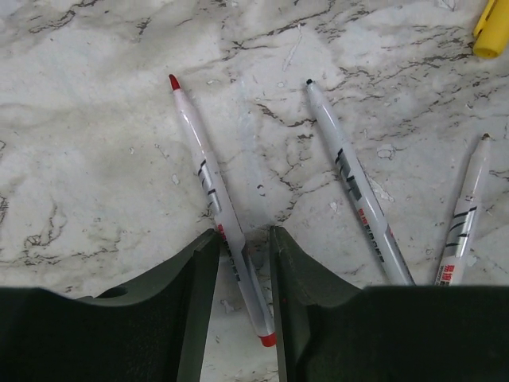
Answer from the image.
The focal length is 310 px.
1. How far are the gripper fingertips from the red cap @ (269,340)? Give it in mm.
60 mm
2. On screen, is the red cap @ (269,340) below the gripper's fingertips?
yes
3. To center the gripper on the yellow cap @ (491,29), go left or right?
right
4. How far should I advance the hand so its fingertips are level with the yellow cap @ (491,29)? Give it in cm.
5.1 cm
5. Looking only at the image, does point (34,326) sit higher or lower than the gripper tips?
lower
